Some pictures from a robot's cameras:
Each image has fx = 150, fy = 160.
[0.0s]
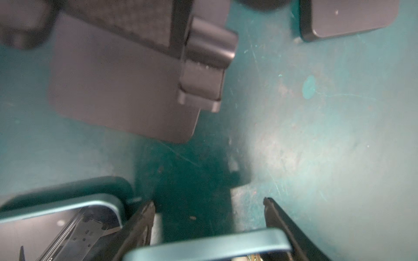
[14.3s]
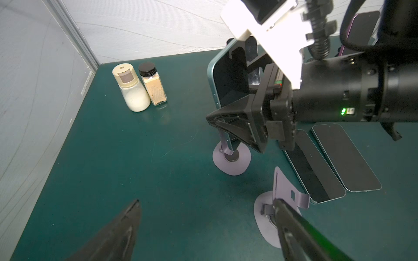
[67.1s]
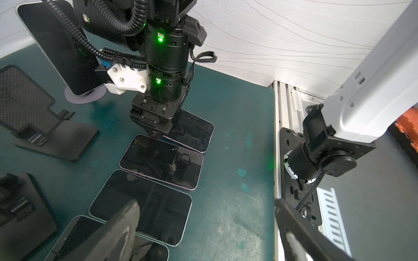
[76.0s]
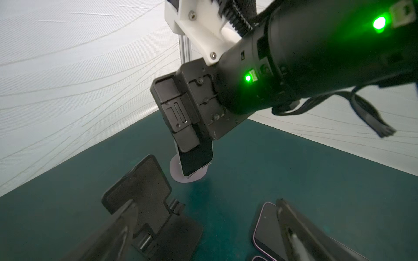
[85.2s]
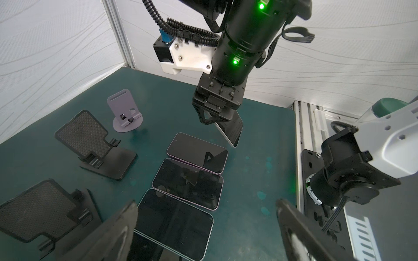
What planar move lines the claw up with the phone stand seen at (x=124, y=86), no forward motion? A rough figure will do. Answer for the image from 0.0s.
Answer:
0.04 m to the left / 0.07 m up
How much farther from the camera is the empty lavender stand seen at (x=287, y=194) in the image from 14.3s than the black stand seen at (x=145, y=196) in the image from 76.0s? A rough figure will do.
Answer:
0.03 m
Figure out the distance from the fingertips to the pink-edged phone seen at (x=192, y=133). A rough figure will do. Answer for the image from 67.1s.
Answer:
0.24 m
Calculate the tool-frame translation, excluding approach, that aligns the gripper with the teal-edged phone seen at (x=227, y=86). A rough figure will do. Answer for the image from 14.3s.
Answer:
0.03 m to the right / 0.05 m up
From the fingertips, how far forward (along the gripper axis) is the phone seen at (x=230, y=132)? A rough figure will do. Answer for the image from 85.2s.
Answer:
0.20 m
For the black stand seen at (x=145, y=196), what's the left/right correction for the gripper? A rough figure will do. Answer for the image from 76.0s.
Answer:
0.07 m to the left
